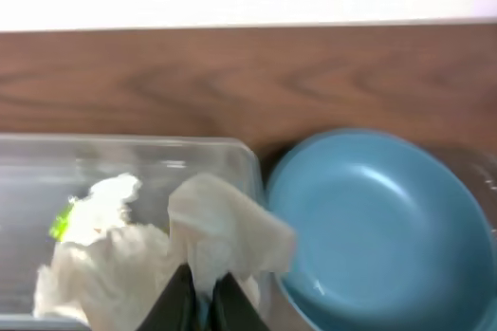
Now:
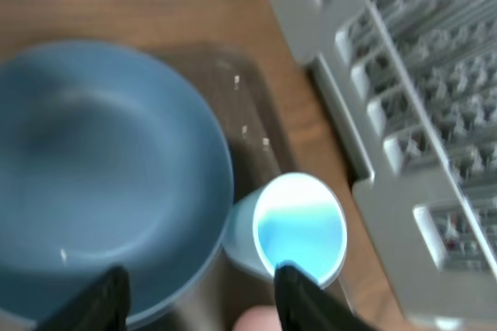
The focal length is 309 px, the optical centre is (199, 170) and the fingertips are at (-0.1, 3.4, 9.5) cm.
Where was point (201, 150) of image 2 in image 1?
[459, 237]
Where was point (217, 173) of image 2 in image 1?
[475, 263]
